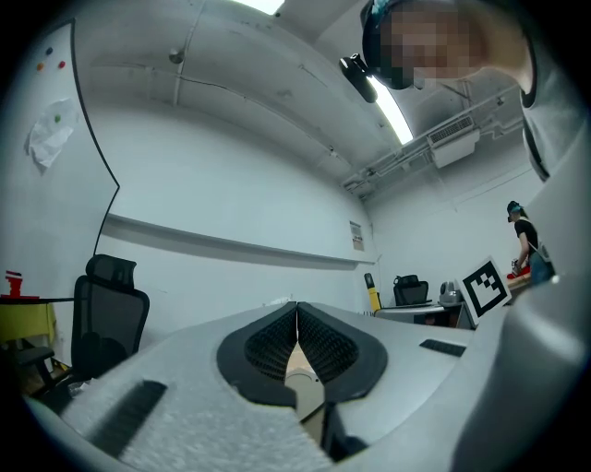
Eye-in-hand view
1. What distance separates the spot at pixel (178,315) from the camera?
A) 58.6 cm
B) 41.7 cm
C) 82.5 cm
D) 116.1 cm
C
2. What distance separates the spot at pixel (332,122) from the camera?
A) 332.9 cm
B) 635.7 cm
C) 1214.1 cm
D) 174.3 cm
D
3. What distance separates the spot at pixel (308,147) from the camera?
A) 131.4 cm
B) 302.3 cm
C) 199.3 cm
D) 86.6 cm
C
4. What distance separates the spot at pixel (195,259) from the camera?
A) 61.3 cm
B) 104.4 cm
B
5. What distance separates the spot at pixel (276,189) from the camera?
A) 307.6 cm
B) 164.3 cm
B
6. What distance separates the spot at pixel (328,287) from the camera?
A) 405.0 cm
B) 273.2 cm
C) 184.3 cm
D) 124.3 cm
C
